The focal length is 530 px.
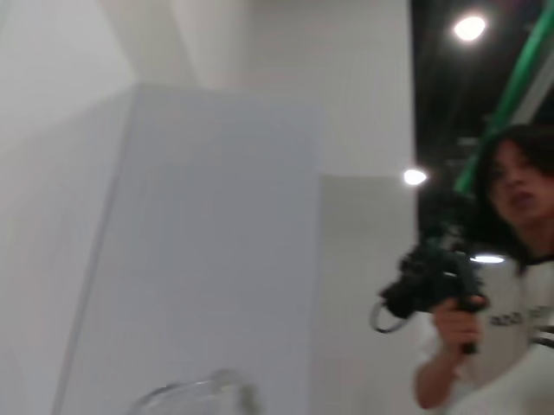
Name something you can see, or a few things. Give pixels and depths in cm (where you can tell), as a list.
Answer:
- glasses (200, 397)
- person (502, 286): 112.3 cm

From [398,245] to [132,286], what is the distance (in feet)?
4.002

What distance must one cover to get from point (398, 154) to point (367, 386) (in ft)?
2.945

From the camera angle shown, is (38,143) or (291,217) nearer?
(38,143)

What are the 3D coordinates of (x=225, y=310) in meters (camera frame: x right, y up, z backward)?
(-0.075, -0.166, -0.869)

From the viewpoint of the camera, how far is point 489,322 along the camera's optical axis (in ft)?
3.694

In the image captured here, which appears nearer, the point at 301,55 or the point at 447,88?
the point at 301,55

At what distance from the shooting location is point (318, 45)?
2.378 m

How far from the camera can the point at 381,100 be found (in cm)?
219.8

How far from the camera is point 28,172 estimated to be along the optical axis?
71.2cm

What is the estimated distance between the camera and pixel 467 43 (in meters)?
3.929

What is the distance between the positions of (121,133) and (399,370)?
1.157 meters

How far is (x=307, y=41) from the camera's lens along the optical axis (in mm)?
2395

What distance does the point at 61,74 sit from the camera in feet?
2.589

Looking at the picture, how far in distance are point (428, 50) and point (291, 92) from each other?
2221 mm

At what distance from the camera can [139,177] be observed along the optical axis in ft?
3.231

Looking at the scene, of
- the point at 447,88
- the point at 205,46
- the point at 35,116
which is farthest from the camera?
the point at 447,88

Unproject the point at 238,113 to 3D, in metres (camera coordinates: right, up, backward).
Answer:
(-0.066, 0.196, -1.066)
